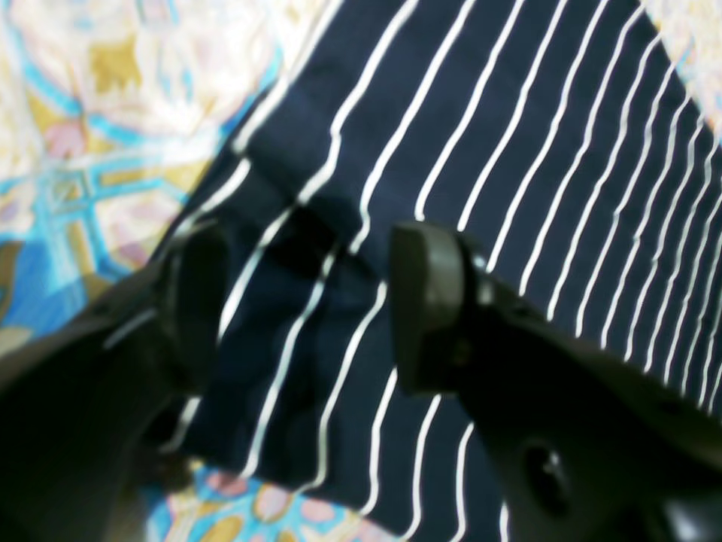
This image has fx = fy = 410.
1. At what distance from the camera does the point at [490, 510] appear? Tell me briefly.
Somewhere near 0.208 metres.
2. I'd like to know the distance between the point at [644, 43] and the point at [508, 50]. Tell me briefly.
Straight line: 0.150 metres.
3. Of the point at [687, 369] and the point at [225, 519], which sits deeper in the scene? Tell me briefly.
Farther: the point at [687, 369]
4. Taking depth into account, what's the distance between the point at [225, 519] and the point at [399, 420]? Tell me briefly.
roughly 0.079 metres
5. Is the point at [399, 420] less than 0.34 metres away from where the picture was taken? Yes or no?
Yes
